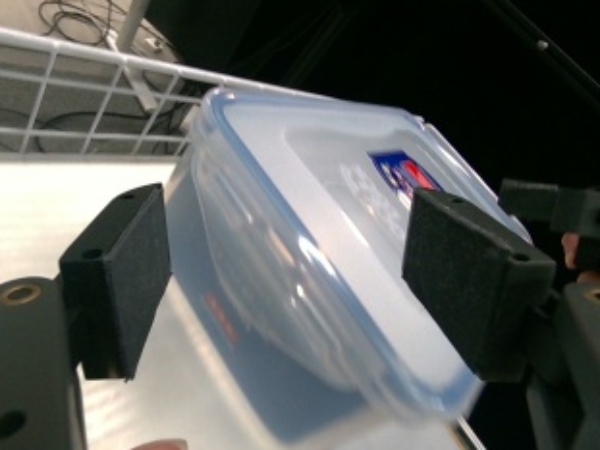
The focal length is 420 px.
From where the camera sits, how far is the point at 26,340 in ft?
0.191

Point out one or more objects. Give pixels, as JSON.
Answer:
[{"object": "container", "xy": [305, 215]}]

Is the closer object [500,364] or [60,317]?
[60,317]

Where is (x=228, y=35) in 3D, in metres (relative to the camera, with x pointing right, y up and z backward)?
(-0.341, 0.897, -1.961)

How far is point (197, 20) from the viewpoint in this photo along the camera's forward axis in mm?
1952

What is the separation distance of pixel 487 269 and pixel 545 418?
26mm

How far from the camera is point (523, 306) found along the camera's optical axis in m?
0.080

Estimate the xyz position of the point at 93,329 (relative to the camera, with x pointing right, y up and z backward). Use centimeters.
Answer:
(-3.9, -2.0, -7.5)

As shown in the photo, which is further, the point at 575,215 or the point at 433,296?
the point at 575,215

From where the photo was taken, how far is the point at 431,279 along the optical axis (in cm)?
10.5

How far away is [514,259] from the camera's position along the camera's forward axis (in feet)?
0.260

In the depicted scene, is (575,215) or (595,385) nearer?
(595,385)

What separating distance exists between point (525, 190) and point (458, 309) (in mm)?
222

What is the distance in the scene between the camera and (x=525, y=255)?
0.079 metres

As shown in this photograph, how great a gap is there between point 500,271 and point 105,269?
0.071 meters

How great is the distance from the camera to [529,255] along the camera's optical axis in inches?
3.12

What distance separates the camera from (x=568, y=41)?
67.5 centimetres
